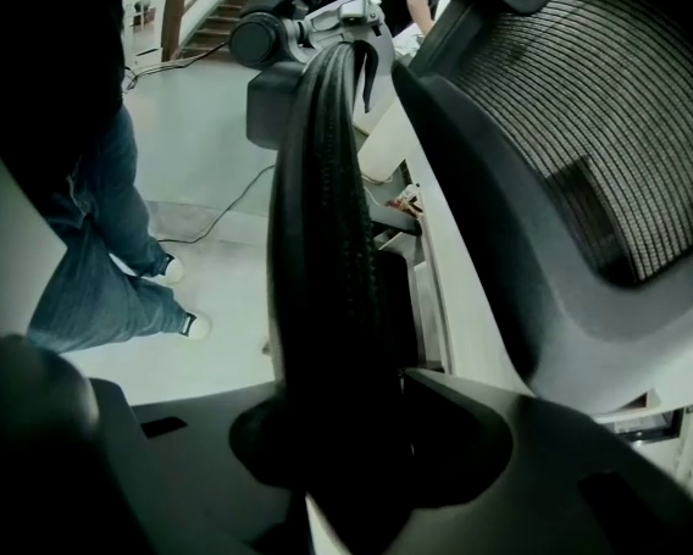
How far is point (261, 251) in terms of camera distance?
1050mm

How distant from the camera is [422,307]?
983mm

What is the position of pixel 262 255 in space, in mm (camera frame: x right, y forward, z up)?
(-493, 1046, 129)

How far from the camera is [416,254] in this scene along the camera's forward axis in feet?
3.289

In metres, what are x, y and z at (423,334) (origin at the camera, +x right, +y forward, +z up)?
(0.433, 0.953, -0.326)

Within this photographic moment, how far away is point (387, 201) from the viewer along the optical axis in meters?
1.297

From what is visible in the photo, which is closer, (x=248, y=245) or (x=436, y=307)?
(x=436, y=307)

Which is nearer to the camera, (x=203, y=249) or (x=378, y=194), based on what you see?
(x=203, y=249)

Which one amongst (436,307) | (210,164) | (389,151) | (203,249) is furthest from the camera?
(389,151)

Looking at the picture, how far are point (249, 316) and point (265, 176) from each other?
73.1cm

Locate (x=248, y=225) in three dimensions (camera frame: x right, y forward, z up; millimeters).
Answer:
(-496, 864, 262)

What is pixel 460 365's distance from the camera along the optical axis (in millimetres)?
473

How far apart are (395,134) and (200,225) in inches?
49.25

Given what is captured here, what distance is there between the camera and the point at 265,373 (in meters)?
0.859

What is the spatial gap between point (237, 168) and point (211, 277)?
1.898 ft

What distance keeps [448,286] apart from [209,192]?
1092mm

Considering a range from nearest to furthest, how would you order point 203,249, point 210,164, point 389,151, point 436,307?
point 436,307 < point 210,164 < point 203,249 < point 389,151

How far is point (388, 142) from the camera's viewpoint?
40.90 inches

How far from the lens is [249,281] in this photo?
973mm

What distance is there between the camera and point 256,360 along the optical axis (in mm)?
866

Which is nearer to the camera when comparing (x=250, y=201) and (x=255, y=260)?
(x=250, y=201)

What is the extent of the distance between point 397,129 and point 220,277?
135.8 centimetres

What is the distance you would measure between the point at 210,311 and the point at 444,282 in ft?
3.568
